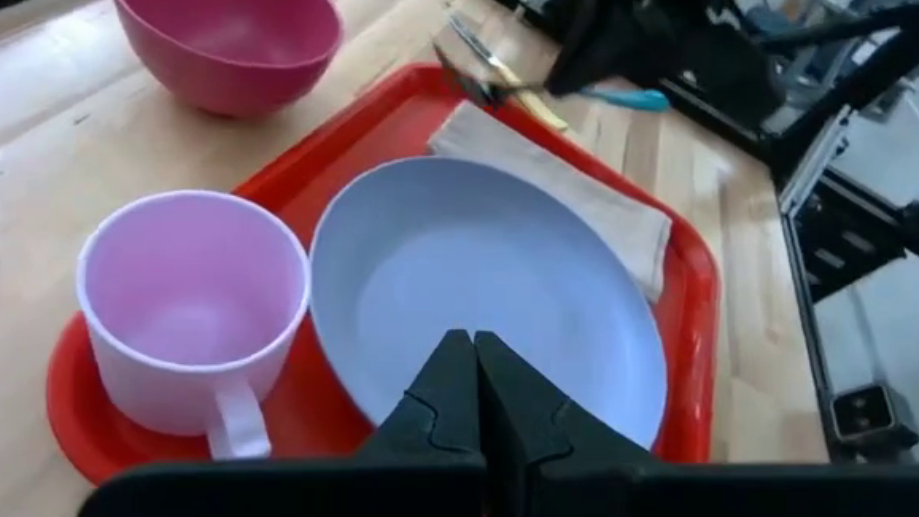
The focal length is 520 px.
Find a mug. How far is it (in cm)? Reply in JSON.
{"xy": [194, 282], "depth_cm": 26.3}
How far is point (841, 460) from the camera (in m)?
0.41
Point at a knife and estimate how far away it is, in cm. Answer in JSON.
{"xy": [530, 99], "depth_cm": 56.1}
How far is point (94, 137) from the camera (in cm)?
33.4
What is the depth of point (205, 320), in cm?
27.5
